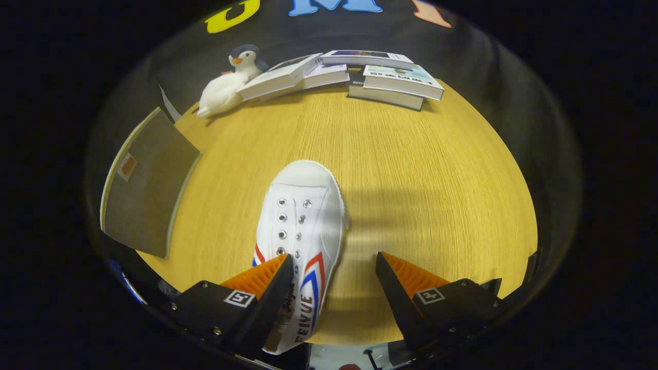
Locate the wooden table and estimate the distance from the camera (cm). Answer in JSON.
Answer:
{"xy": [411, 169], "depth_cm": 20.7}

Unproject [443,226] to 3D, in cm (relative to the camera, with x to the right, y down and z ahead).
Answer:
(13.0, 4.8, 16.7)

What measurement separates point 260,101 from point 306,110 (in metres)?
0.167

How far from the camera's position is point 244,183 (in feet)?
0.775

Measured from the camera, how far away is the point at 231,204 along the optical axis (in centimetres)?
22.3

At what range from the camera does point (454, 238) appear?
0.517 ft

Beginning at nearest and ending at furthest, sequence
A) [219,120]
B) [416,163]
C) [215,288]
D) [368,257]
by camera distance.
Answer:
[215,288] < [368,257] < [416,163] < [219,120]

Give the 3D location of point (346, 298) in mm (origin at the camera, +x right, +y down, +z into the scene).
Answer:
(13, 133, 148)

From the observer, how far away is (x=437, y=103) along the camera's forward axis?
281 millimetres

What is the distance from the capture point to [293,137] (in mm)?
264

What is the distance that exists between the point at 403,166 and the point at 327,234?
0.475ft

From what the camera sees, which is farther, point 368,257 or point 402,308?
point 368,257

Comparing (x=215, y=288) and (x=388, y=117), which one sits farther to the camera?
(x=388, y=117)

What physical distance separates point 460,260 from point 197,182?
462 millimetres

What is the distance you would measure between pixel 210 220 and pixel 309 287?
0.689 feet

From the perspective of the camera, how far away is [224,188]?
0.239 meters

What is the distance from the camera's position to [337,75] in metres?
0.287

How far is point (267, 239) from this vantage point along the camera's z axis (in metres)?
0.141
